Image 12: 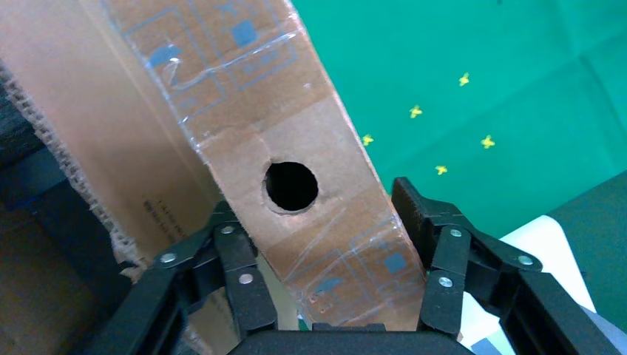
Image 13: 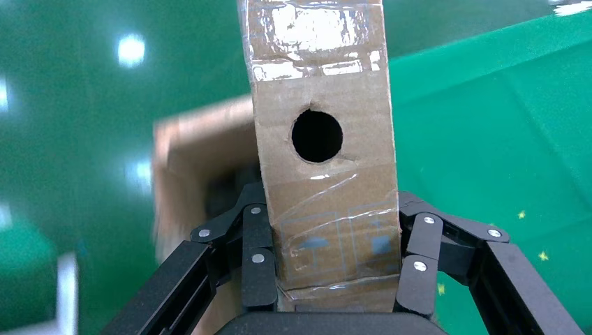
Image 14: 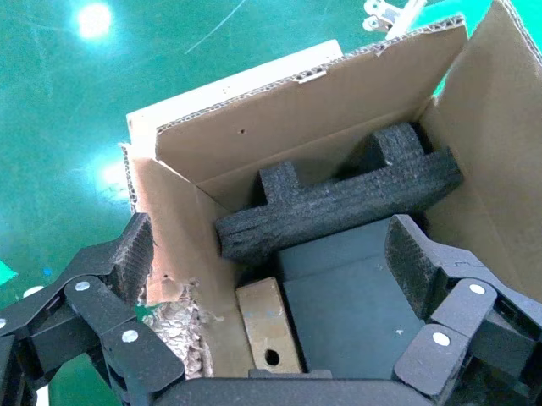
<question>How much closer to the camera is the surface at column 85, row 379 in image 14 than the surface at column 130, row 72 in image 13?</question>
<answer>6.2 cm.</answer>
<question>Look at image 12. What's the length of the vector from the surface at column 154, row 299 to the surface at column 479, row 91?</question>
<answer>37.3 cm.</answer>
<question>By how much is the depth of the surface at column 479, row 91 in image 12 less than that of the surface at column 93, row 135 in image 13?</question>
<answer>10.3 cm.</answer>
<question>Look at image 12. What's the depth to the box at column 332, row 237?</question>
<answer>11.4 cm.</answer>
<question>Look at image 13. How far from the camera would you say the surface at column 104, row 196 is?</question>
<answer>44.0 cm.</answer>
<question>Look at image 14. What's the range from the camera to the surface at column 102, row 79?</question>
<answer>47.4 cm.</answer>
